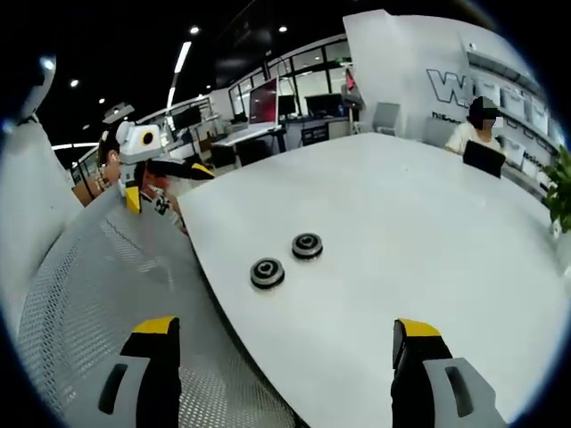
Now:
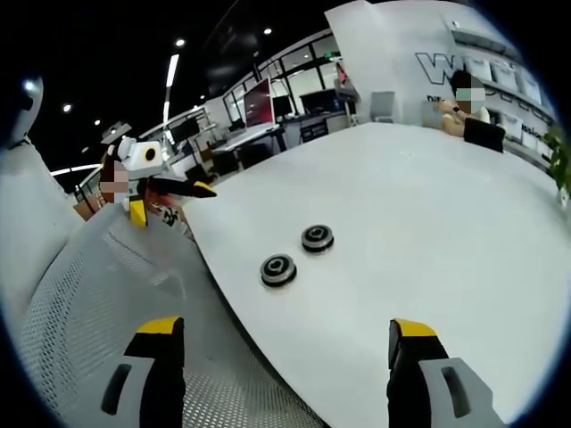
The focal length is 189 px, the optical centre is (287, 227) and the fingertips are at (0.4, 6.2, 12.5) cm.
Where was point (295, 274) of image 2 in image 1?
[283, 278]
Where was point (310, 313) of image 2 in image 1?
[295, 317]
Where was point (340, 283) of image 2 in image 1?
[325, 292]
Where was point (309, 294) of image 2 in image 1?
[297, 299]
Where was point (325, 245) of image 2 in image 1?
[314, 253]
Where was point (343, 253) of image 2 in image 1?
[332, 262]
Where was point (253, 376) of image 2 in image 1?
[234, 370]
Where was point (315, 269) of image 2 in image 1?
[304, 276]
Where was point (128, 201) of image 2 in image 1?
[125, 188]
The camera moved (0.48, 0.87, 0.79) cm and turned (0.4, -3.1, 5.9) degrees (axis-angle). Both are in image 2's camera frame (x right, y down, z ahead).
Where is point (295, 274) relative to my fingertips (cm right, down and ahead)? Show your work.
In image 1: (283, 278)
Lens distortion: small
With the camera's turn undone = (283, 278) rotated by (-0.4, 3.1, -5.9) degrees = (299, 279)
Disparity in y = 279 - 274 = 5 px, too small to triangulate
Estimated depth ~ 21.8 cm
Right of the camera = (x - centre x) * depth / focal length = (295 - 287) * 21.8 / 189 = 0.9 cm
Down from the camera = (y - centre y) * depth / focal length = (274 - 227) * 21.8 / 189 = 5.4 cm
From the fingertips = (right, down, depth) - fingertips = (0.9, 5.4, 21.8) - (0.4, 6.2, 12.5) = (0.5, -0.8, 9.3) cm
Would closing now pinch that exact spot? no
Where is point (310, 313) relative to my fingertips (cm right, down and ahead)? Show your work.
In image 1: (295, 317)
Lens distortion: small
With the camera's turn undone = (295, 317) rotated by (-0.4, 3.1, -5.9) degrees = (315, 317)
Disparity in x = 315 - 310 = 5 px, too small to triangulate
Estimated depth ~ 17.8 cm
Right of the camera ~ 2.3 cm
Down from the camera ~ 8.8 cm
From the fingertips = (right, down, depth) - fingertips = (2.3, 8.8, 17.8) - (0.4, 6.2, 12.5) = (1.9, 2.6, 5.3) cm
Would closing now pinch that exact spot? no
